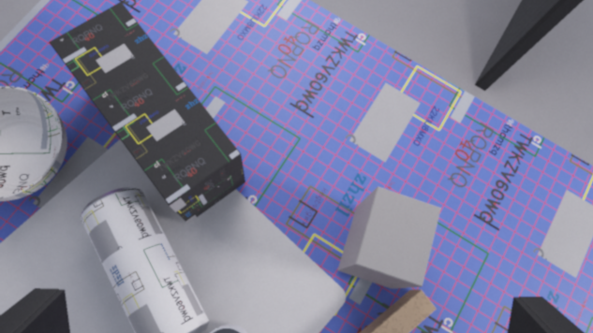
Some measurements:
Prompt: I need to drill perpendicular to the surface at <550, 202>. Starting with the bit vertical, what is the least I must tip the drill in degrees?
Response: 0

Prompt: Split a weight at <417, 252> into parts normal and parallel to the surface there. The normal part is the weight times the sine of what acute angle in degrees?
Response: 90

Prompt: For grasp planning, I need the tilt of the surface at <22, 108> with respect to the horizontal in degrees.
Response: 45

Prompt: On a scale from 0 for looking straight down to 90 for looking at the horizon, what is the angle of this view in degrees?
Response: 17

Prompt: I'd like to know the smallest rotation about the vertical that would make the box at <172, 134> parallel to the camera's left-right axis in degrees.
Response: 52

